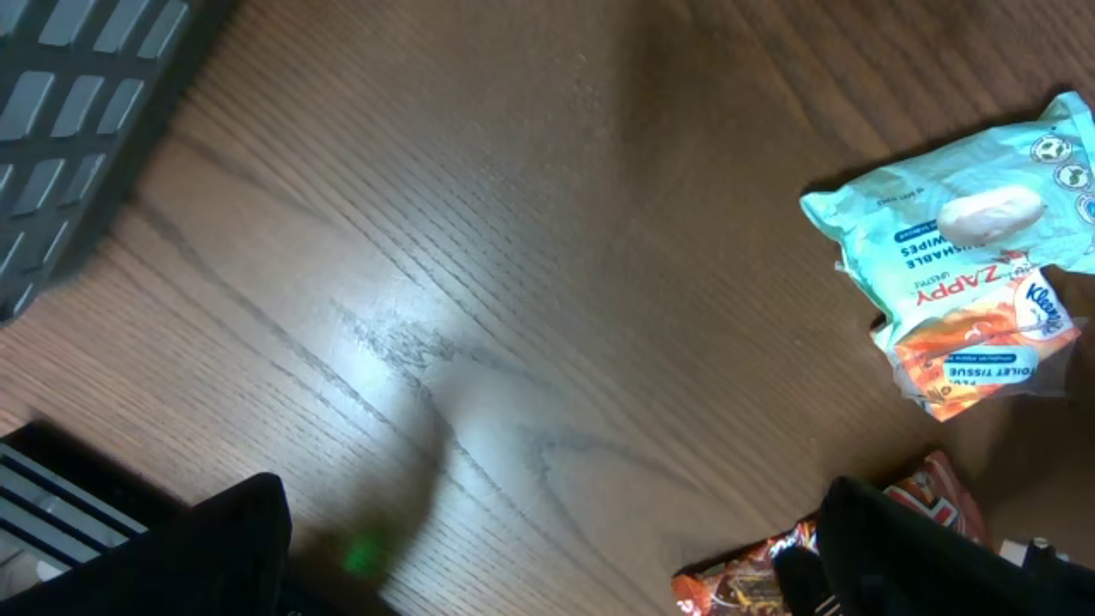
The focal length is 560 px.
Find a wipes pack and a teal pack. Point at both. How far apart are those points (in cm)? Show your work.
Wipes pack: pixel (955, 219), depth ≈ 24.3 cm
Teal pack: pixel (921, 276), depth ≈ 24.3 cm
Gap in the image plane ≈ 2.9 cm
Depth gap = 24.3 − 24.3 = 0.0 cm
Total distance = √(gap in the image plane² + depth gap²) = √(2.9² + 0.0²) = 2.9 cm
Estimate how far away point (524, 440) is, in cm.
31.5
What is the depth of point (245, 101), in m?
0.269
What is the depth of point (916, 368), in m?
0.266
